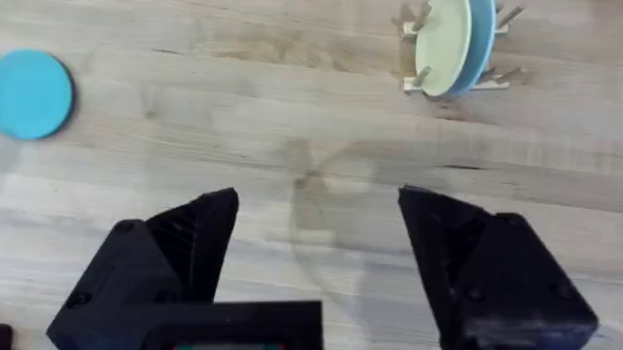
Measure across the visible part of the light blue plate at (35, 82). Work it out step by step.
Actual size: about 11.2 cm
Edge pixels: (36, 51), (36, 138)
Size in the image = 138 - 51 = 87 px
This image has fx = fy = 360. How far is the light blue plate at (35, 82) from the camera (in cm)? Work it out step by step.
Depth = focal length * actual size / size in the image = 360 * 11.2 / 87 = 46.3 cm
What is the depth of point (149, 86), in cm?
45.8
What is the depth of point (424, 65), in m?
0.419
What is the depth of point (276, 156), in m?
0.455
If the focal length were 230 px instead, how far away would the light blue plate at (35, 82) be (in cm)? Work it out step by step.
Depth = focal length * actual size / size in the image = 230 * 11.2 / 87 = 29.6 cm
